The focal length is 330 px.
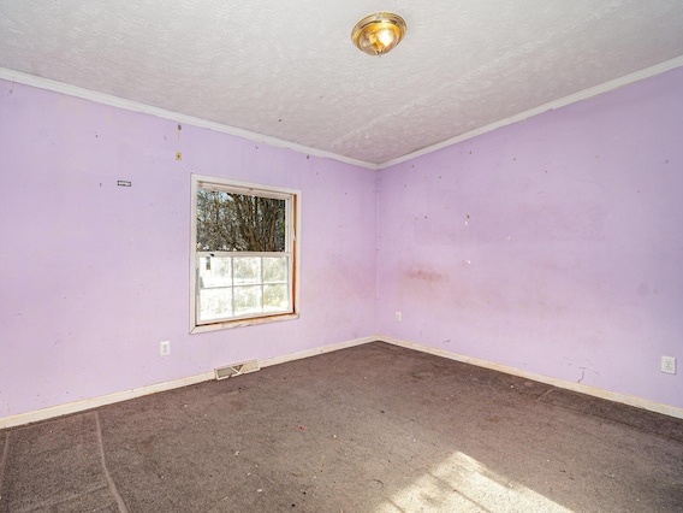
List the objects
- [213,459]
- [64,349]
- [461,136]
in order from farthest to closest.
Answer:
1. [461,136]
2. [64,349]
3. [213,459]

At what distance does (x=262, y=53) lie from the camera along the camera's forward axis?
2.10 meters

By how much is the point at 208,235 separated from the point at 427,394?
2.49 m

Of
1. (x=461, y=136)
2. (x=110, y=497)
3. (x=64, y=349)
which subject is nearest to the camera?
(x=110, y=497)

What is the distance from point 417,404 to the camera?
267cm

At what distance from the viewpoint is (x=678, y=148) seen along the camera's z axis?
97.6 inches

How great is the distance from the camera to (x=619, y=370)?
2715 mm

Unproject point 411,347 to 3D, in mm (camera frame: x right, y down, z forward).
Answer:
(882, 1154, 4209)

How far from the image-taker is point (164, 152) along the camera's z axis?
283 cm

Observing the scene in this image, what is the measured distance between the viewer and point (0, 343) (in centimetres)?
210

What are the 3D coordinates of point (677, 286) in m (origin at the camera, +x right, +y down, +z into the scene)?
(2.41, 0.21, 2.48)

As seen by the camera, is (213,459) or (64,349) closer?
(213,459)

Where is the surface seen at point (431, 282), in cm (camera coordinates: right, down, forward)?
(108, 32, 405)

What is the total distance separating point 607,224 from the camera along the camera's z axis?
2.78 meters

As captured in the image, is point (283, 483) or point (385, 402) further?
point (385, 402)

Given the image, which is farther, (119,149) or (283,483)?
(119,149)

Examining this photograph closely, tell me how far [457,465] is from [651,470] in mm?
1041

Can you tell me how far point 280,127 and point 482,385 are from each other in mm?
3120

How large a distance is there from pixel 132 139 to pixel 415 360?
3533mm

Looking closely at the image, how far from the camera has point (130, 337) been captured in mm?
2638

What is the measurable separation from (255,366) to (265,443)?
1.35 meters

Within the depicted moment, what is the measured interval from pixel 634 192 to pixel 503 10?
1.81 meters

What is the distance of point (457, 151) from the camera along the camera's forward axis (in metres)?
3.78
